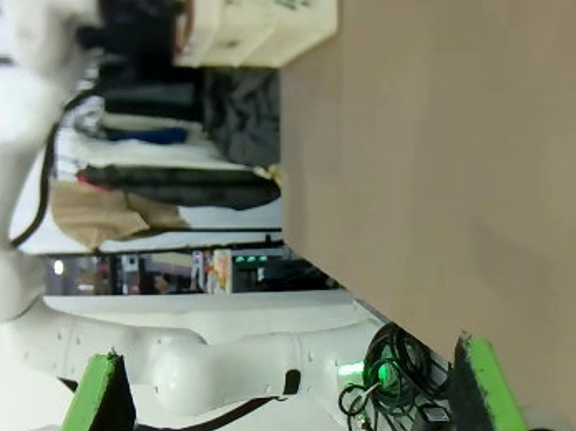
<question>Which is nearer to the camera, would you say: the surface at [171, 146] or the surface at [331, 375]?</question>
<answer>The surface at [331, 375]</answer>
<question>Tell me the distance from the camera to the surface at [170, 123].</question>
<answer>209.8 cm</answer>
<question>The surface at [176, 151] from the surface at [566, 393], distance?</question>
<answer>182.4 cm</answer>
<question>At what distance from the camera does the surface at [566, 393] appear?</question>
<answer>34.7 cm</answer>
<question>Need the farther of the surface at [176, 151] and the surface at [312, 237] from the camera.</question>
<answer>The surface at [176, 151]</answer>
